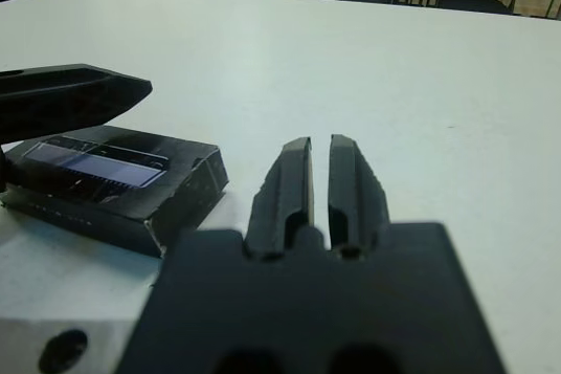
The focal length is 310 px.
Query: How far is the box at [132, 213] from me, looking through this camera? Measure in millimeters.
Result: Approximately 130 mm
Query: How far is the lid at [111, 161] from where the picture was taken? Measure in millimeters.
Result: Approximately 155 mm
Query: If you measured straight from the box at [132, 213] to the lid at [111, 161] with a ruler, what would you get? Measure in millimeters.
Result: Approximately 42 mm
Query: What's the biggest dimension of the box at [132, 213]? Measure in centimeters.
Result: Approximately 10.1 cm
